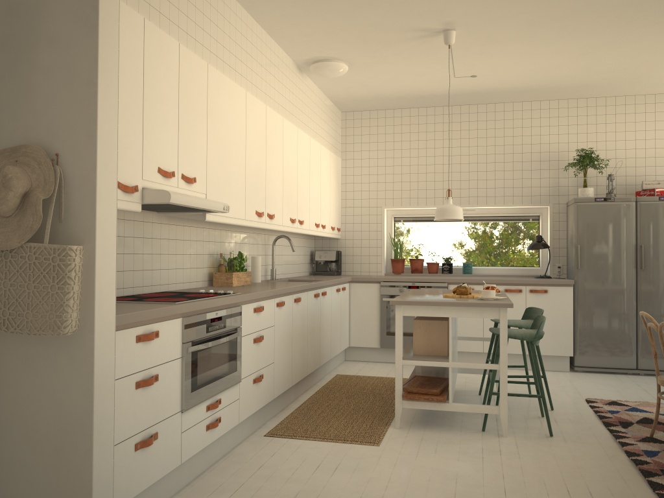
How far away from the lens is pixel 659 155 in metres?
6.09

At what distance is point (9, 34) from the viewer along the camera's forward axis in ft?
7.03

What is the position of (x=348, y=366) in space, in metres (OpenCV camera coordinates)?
(0.17, 1.28, 6.03)

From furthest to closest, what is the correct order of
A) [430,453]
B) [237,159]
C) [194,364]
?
1. [237,159]
2. [430,453]
3. [194,364]

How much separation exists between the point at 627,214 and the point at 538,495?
378 cm

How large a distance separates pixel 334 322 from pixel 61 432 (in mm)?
3757

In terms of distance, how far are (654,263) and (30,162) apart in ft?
18.2

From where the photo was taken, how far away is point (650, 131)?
20.1ft

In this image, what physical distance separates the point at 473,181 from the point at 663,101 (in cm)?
210

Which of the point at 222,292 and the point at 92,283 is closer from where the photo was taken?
the point at 92,283

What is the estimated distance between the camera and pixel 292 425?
390 centimetres

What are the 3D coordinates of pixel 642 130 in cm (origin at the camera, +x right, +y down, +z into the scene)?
(332, -122, 613)

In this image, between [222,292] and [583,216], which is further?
[583,216]

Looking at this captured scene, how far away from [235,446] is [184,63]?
2253 millimetres

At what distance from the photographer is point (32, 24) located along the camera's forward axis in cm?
212

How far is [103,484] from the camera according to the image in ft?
6.81

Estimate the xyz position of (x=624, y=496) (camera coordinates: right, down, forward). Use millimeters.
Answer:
(1420, 1223, 2795)

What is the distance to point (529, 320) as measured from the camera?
183 inches

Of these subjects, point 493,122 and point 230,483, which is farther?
point 493,122

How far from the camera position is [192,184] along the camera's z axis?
10.8ft

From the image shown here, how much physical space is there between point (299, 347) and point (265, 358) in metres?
0.77

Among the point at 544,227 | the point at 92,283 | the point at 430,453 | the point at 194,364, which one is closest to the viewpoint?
the point at 92,283

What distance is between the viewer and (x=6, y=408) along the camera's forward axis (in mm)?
2113
